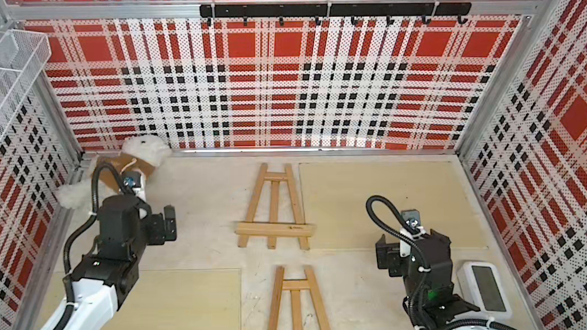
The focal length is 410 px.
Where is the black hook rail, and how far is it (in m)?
(353, 10), 0.901 m
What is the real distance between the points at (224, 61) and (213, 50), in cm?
4.2
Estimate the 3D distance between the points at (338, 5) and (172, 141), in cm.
62.1
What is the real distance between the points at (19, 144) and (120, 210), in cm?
54.0
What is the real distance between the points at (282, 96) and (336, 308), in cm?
58.6
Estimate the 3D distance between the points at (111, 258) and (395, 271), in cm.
54.0
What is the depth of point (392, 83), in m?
1.115
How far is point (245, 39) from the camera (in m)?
1.000
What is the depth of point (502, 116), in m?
1.092
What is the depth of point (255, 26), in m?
0.972
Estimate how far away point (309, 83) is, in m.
1.116
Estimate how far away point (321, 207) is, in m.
1.101
